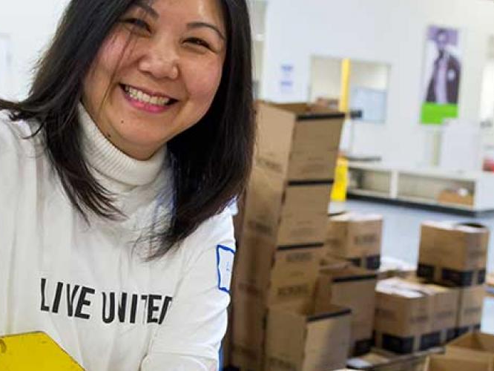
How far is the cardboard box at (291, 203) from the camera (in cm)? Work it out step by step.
Endpoints: (241, 210), (329, 210)
Physical size ≈ 33.1 cm
Size in the image = 329 - 241 = 88 px
Focal length ≈ 810 px
Depth = focal length * physical size / size in the image = 810 * 33.1 / 88 = 304.7 cm
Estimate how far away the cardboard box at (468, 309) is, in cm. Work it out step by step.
Endpoints: (472, 286), (468, 332)
Physical size ≈ 21.2 cm
Size in the image = sqrt((472 - 468)^2 + (332 - 286)^2) = 46 px
Depth = focal length * physical size / size in the image = 810 * 21.2 / 46 = 373.3 cm
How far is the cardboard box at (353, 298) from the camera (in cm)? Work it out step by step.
Endpoints: (357, 266), (350, 356)
Physical size ≈ 37.0 cm
Size in the image = sqrt((357 - 350)^2 + (356 - 266)^2) = 90 px
Depth = focal length * physical size / size in the image = 810 * 37.0 / 90 = 333.0 cm
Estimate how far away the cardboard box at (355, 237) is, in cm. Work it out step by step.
Endpoints: (327, 240), (382, 240)
Physical size ≈ 24.3 cm
Size in the image = 382 - 327 = 55 px
Depth = focal length * physical size / size in the image = 810 * 24.3 / 55 = 357.9 cm
